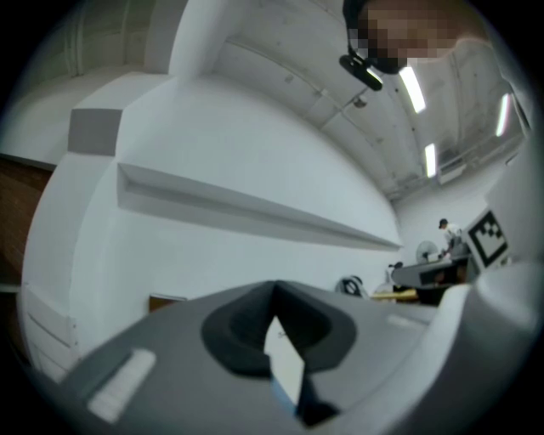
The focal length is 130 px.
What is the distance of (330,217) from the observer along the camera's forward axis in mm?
898

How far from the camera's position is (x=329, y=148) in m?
1.533

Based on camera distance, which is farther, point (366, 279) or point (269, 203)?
point (366, 279)

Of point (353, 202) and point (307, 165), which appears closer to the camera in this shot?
point (307, 165)

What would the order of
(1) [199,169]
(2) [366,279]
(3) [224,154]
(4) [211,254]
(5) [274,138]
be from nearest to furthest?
1. (1) [199,169]
2. (4) [211,254]
3. (3) [224,154]
4. (5) [274,138]
5. (2) [366,279]

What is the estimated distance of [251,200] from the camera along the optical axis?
0.648m

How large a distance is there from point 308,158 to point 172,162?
39.65 inches

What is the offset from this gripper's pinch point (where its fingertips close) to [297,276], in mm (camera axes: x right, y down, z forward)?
(146, 323, 653)

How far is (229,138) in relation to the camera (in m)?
0.668

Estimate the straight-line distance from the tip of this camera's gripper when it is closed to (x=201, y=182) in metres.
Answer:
0.546

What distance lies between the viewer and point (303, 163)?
0.975 metres

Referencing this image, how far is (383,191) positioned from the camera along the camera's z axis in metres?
2.952

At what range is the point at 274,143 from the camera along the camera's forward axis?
0.879 meters

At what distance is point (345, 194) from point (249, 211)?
1.034 metres

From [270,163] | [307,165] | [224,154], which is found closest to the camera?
[224,154]

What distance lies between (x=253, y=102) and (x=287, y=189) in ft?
3.448

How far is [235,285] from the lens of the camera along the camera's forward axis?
565 mm

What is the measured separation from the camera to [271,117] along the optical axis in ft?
3.423

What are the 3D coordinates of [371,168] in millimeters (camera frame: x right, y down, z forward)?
(2154, -1074, 2305)

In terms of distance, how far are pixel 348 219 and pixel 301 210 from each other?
600 millimetres

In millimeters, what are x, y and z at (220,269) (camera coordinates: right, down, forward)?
(-247, 249, 558)

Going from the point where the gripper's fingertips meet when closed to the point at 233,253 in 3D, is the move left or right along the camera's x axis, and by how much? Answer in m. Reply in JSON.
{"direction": "left", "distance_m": 0.207}

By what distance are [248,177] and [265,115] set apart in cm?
82.3

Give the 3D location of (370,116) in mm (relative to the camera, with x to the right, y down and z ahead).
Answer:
(1622, -1682, 1487)

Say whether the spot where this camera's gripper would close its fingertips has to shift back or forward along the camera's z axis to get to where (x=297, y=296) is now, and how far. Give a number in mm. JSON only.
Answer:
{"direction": "back", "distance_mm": 26}

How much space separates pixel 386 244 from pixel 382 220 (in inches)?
19.70

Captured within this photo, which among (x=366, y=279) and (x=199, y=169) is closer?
(x=199, y=169)
